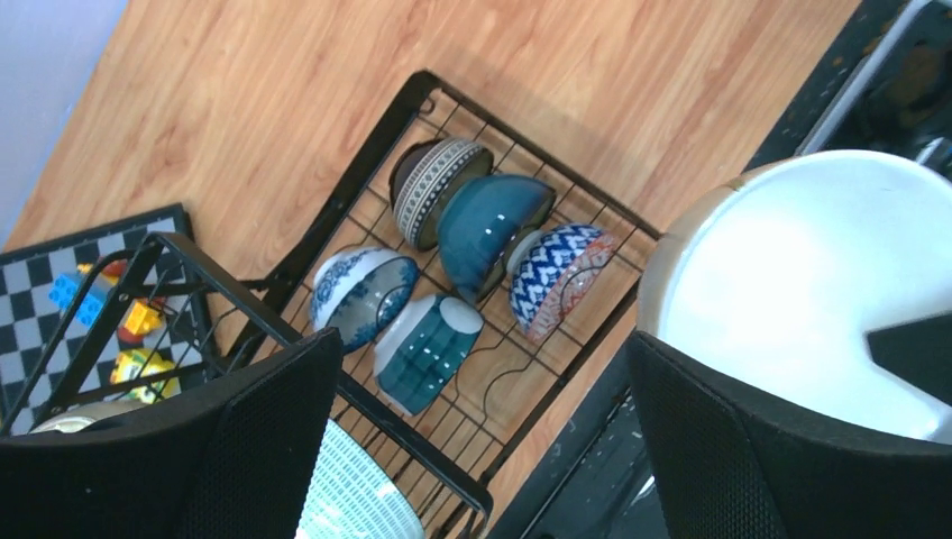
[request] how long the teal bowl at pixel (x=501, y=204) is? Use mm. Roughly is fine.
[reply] 104 millimetres.
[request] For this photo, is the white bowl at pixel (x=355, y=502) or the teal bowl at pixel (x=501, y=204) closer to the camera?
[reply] The white bowl.
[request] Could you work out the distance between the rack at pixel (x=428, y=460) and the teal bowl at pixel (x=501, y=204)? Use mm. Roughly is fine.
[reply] 204 millimetres.
